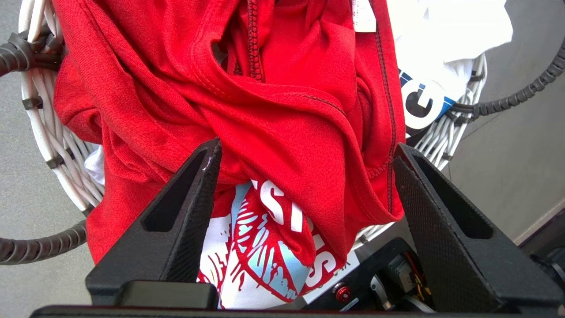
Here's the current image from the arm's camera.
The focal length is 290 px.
Estimate, in the real 3D scene, the distance from the spot at <242, 217> to the spot at <145, 254>. Use cm. Answer: 10.1 centimeters
distance camera the spot at <198, 196>
Use cm. Answer: 9.3 centimeters
Estimate the distance between the camera and the spot at <145, 254>. Use cm. Answer: 7.0 centimeters
Which is nearest the camera out of the spot at <22, 189> and the spot at <188, 103>? Answer: the spot at <188, 103>
What is the depth value of the spot at <244, 60> in cm? Answer: 17.6 centimeters
What's the distance from my viewpoint to the spot at <242, 217> in cm? Answer: 17.0 centimeters
From this vantage point, how far off is the spot at <170, 79> in cm? Answer: 16.0 centimeters
